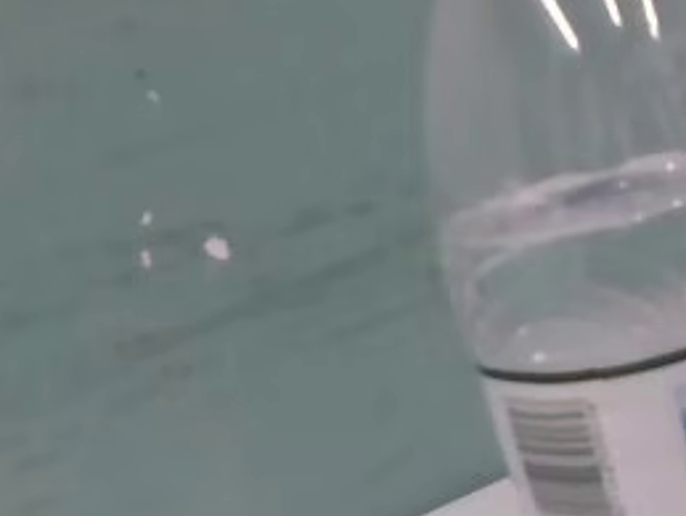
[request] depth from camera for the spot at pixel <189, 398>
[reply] 56.8cm
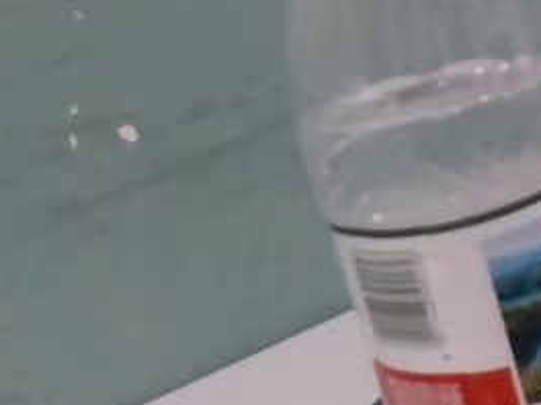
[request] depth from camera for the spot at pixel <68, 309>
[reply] 56.2cm
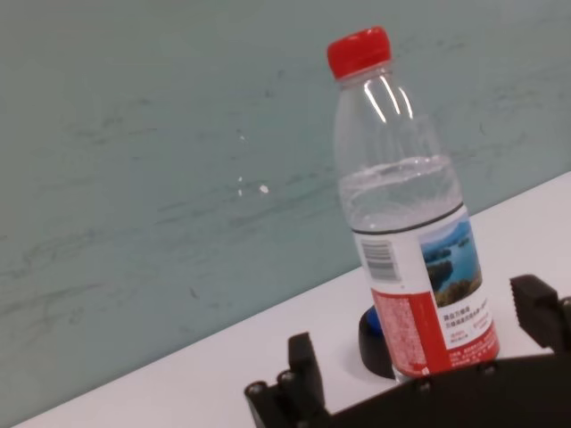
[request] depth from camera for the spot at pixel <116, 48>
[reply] 49.5cm
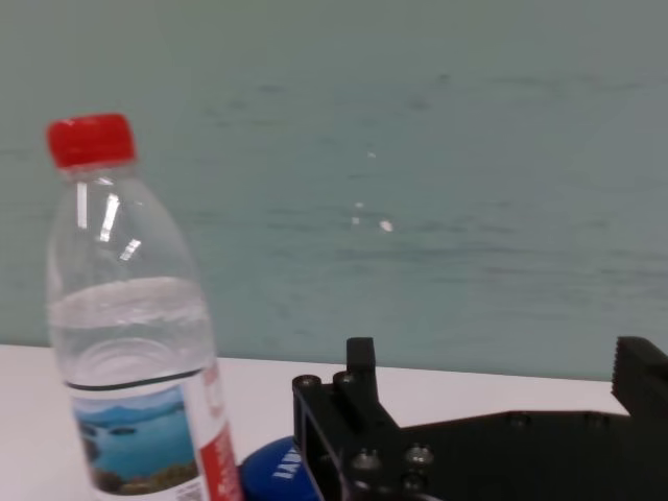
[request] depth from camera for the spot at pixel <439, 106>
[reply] 47.4cm
